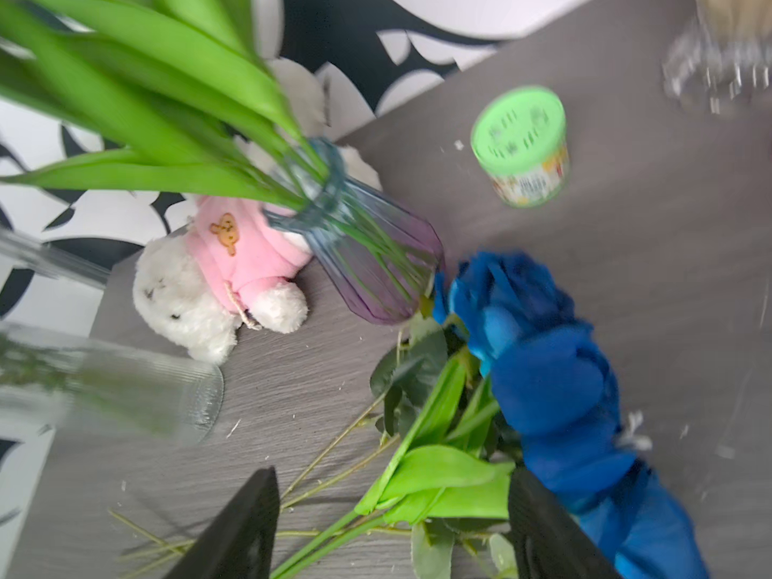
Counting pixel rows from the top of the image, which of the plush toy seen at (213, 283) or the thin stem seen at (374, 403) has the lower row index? the plush toy
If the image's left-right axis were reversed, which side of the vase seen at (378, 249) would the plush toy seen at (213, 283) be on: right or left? right
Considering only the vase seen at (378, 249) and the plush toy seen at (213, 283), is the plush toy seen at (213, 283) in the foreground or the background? the background
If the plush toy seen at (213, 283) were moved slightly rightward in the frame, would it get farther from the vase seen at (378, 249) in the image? no
